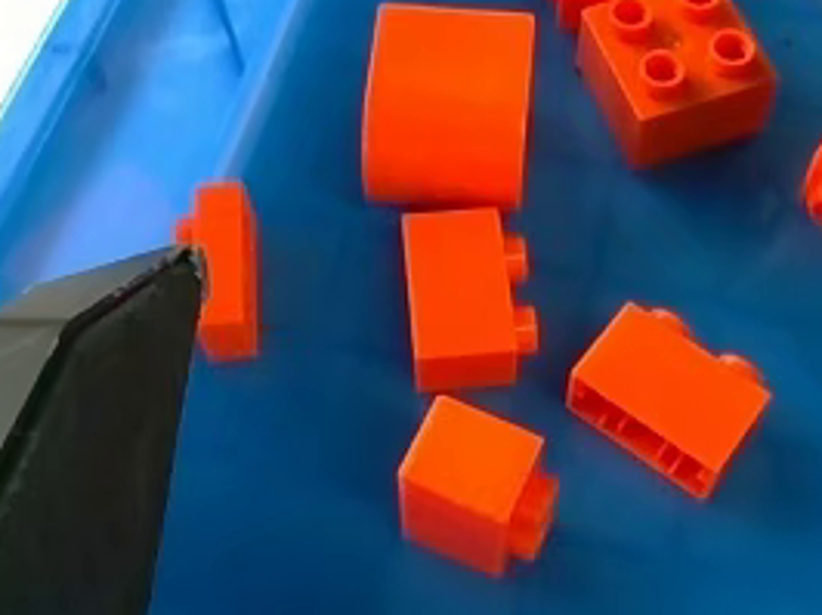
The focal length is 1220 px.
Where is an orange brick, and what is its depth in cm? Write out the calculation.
Location: (678, 403)
Opposite edges: (595, 347), (739, 443)
Apparent size = √((739 − 595)² + (443 − 347)²) = 173 px
Actual size ≈ 2.7 cm
Depth = focal length × actual size / apparent size = 1220 × 2.7 / 173 = 19.0 cm
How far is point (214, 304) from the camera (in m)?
0.203
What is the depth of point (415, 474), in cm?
17.1
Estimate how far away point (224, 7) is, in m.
0.221
